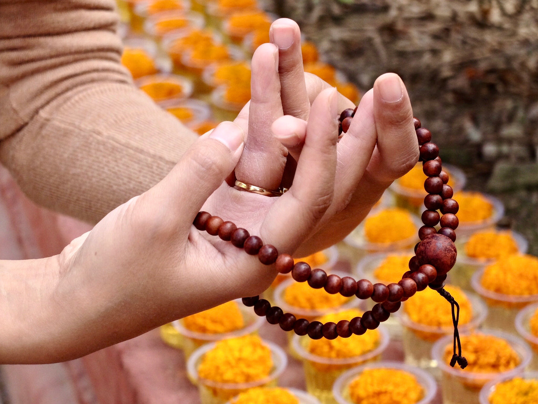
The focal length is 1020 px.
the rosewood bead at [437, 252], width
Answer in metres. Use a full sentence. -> The width across the rosewood bead at [437, 252] works out to 0.016 metres.
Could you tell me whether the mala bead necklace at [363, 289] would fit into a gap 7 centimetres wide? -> No
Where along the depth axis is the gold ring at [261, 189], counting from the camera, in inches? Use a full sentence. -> From the lens, the gold ring at [261, 189] is about 17.3 inches away.
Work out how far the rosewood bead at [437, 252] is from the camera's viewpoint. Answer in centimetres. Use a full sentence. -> From the lens, the rosewood bead at [437, 252] is about 41.8 centimetres away.
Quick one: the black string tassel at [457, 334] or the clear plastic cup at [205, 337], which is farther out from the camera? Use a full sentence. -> Of the two, the clear plastic cup at [205, 337] and the black string tassel at [457, 334], the farther is the clear plastic cup.
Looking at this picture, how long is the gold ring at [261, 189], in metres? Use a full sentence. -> Measured end to end, the gold ring at [261, 189] is approximately 0.021 metres.
